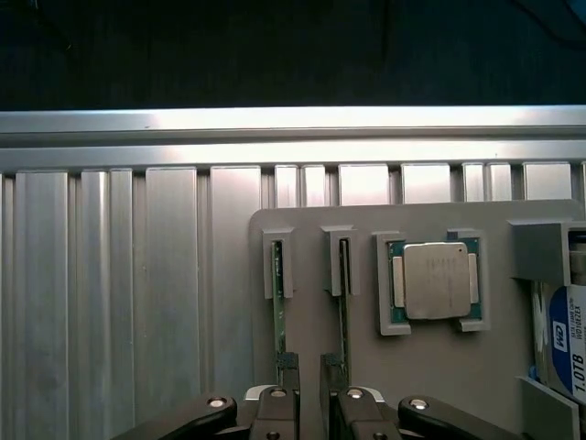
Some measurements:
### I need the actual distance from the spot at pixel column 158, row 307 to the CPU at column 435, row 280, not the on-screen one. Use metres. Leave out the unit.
0.165

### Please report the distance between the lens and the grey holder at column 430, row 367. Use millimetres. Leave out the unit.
215

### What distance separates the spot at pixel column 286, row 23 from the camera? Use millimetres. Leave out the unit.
1095

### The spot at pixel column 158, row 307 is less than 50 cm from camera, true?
yes

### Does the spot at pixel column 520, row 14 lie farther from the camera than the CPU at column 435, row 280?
yes

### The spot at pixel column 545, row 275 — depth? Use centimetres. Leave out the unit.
19.4

